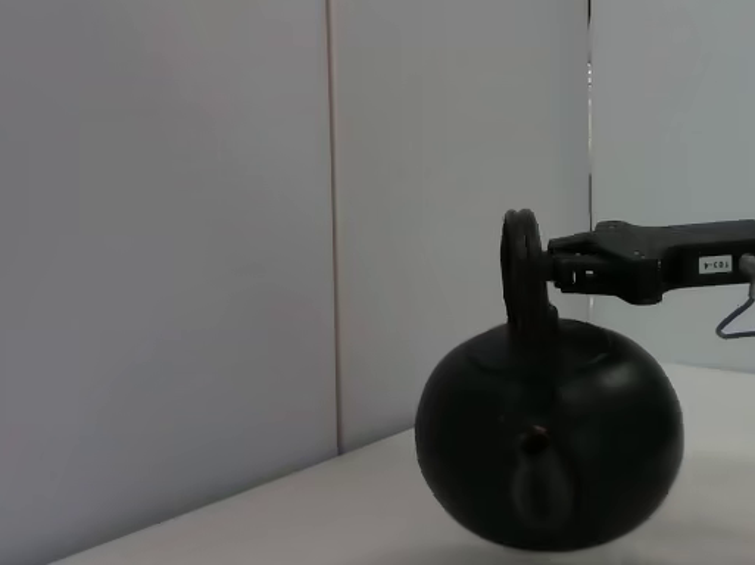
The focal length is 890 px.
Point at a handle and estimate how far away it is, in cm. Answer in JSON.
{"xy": [517, 264], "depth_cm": 44.9}
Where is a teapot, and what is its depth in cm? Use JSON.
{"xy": [548, 449], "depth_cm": 40.7}
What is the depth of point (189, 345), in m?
0.57
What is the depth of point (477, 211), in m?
0.81
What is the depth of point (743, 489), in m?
0.58
